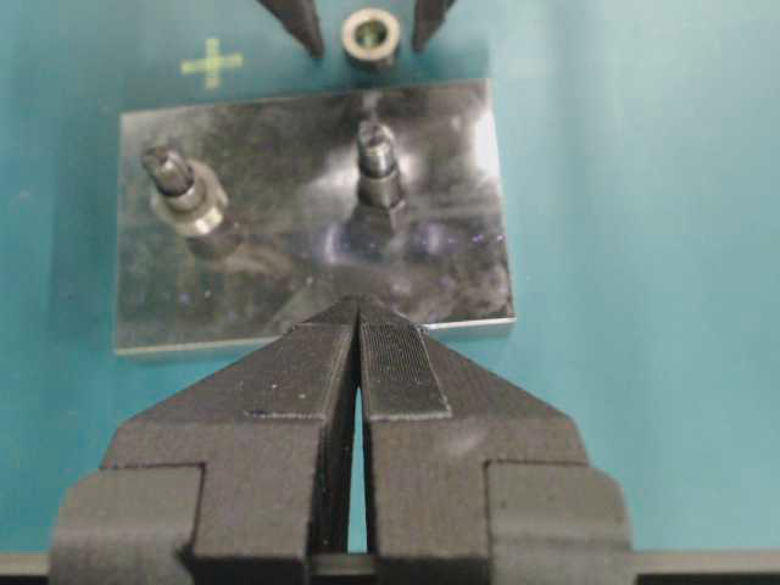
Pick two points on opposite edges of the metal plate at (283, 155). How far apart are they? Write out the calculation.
Real span: about 14.8 cm
Edges: (118, 234), (501, 201)
Span in pixels = sqrt((501 - 118)^2 + (234 - 201)^2) = 384 px
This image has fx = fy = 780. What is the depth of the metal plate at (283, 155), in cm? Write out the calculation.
Distance from the camera = focal length * real span / span in pixels = 780 * 14.8 / 384 = 30.1 cm
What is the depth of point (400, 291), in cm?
28.6
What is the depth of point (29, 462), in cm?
30.2
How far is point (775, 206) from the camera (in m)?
0.307
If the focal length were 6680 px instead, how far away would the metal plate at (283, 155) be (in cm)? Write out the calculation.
Distance from the camera = focal length * real span / span in pixels = 6680 * 14.8 / 384 = 257.5 cm
